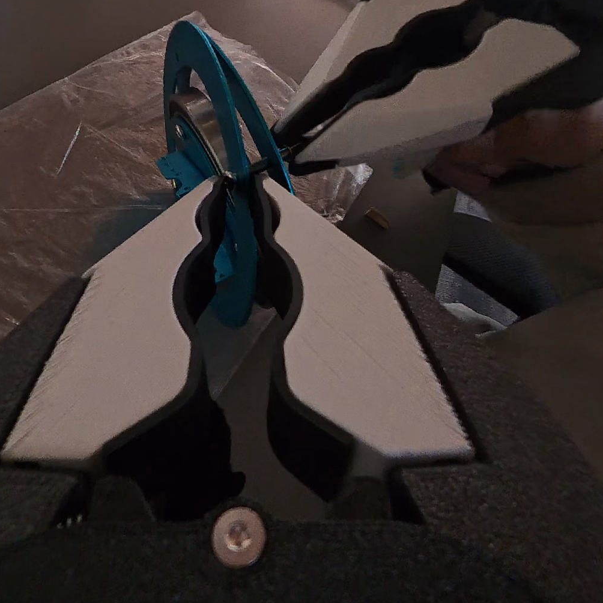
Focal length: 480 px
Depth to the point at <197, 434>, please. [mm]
It's roughly 77mm from the lens.

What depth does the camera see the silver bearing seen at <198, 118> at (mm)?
Roughly 149mm.

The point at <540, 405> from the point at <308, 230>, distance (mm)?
Roughly 54mm in a straight line.

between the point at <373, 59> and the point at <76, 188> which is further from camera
The point at <76, 188>, it's more distant.

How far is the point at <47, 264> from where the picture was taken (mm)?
Maybe 204mm.

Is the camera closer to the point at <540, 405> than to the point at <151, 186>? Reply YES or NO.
YES

